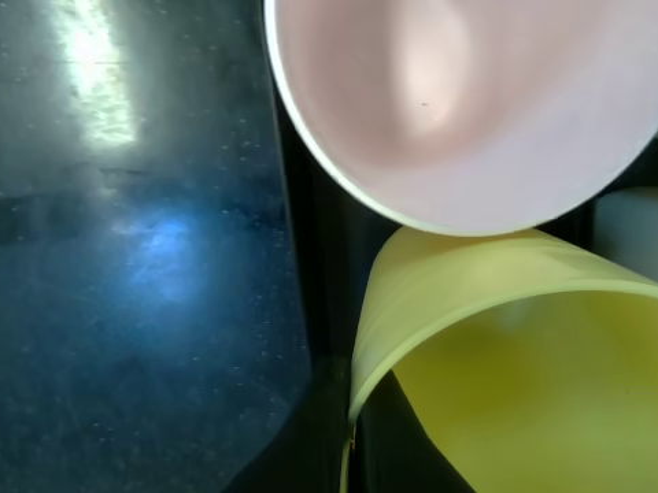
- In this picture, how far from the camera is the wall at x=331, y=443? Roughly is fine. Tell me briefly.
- I don't see a wall.
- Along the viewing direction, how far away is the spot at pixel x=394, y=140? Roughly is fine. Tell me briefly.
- 16 cm, roughly.
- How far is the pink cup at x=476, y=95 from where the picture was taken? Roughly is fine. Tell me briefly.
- It's 15 cm away.
